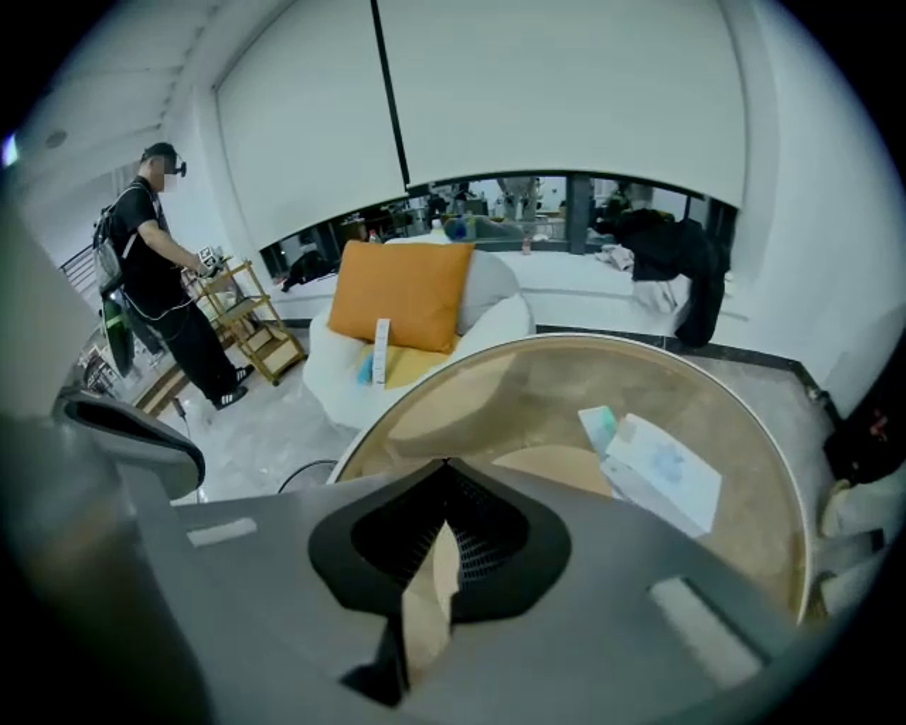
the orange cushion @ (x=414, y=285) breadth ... 13 inches
